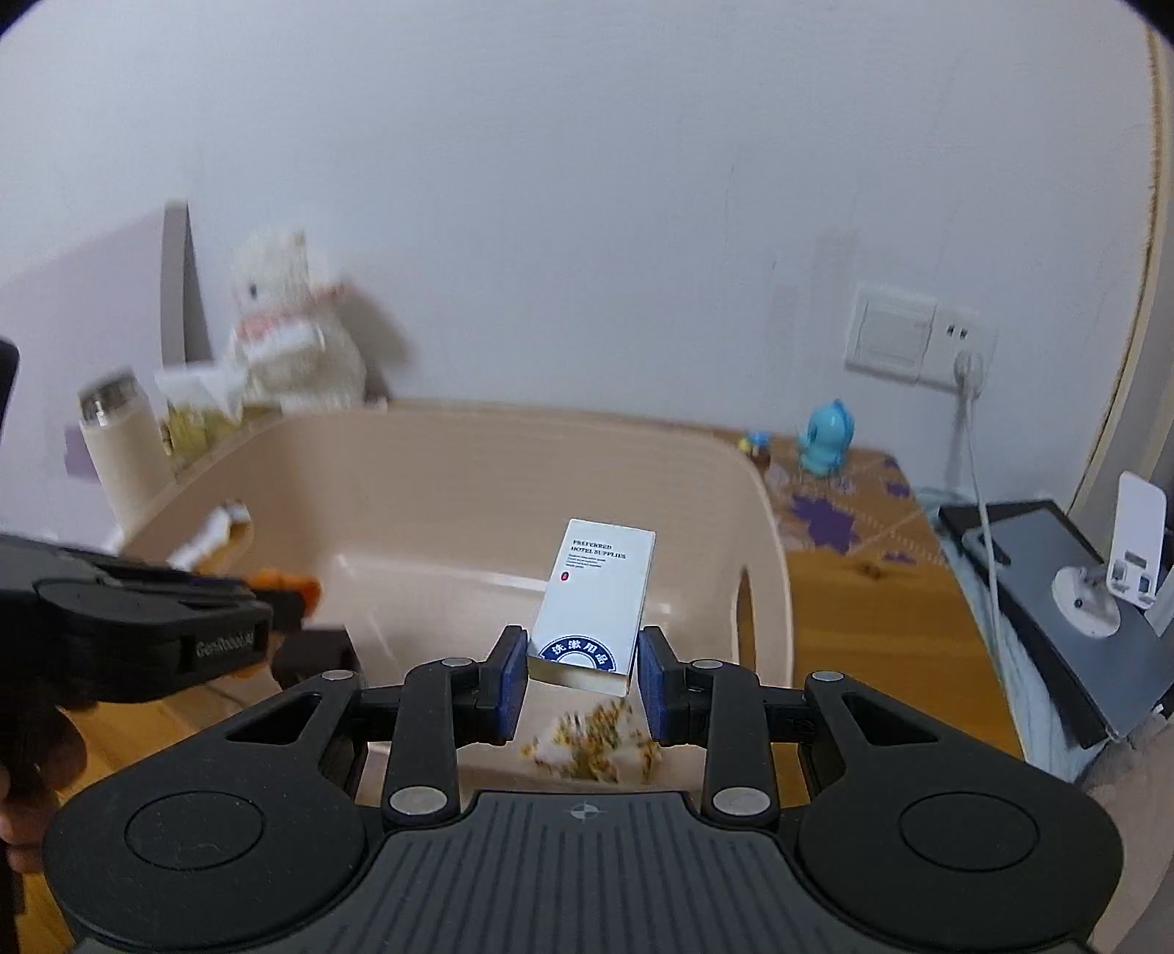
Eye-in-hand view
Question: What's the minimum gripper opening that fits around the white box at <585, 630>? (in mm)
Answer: 27 mm.

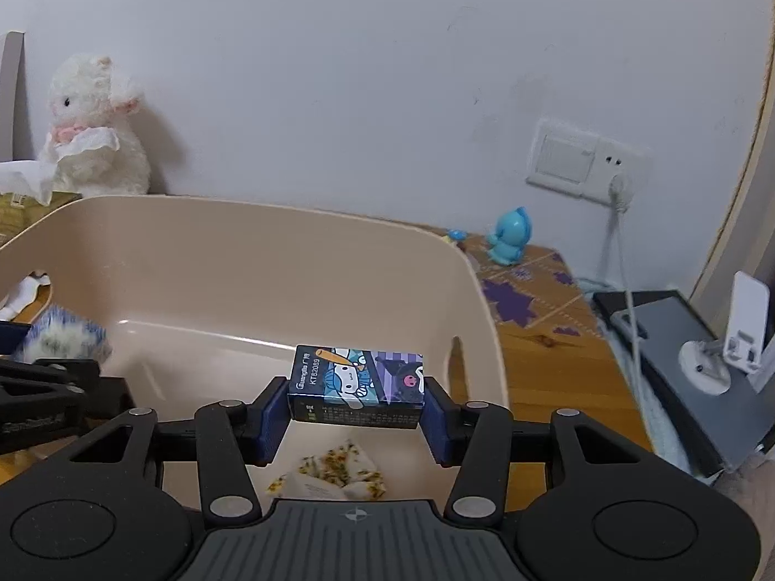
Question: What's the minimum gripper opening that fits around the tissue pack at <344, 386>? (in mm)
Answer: 26 mm.

